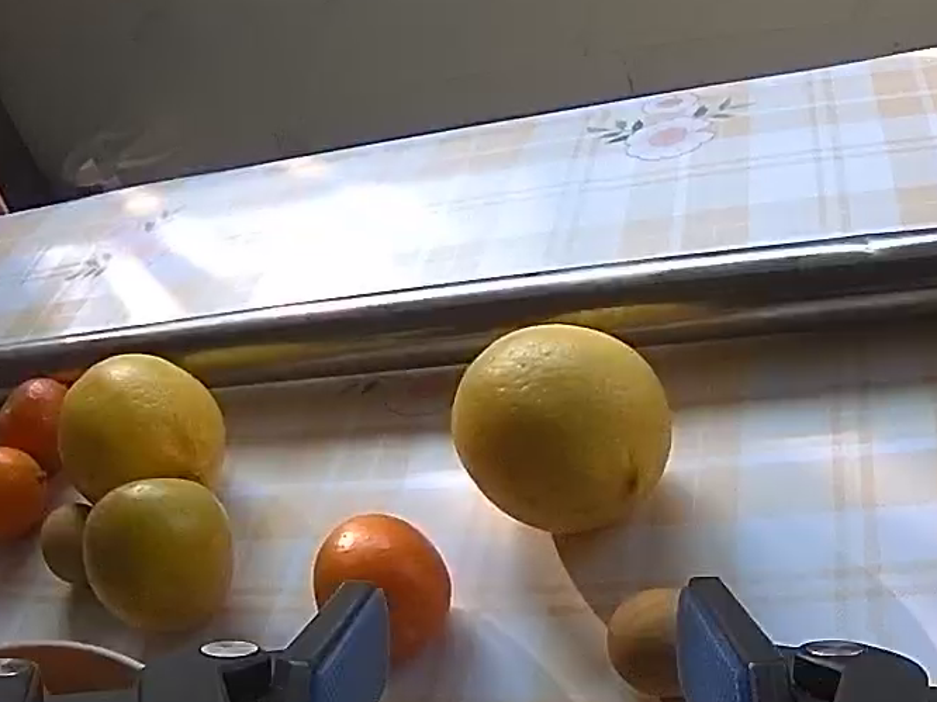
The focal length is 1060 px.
**Question:** If someone looks at this photo as it is, which side, right or left, should they search for the bowl @ (62, 661)?
**Answer:** left

**Question:** If a grasp were aimed at the exact centre of this view, on which side of the gripper would the bowl @ (62, 661) be, right or left?
**Answer:** left

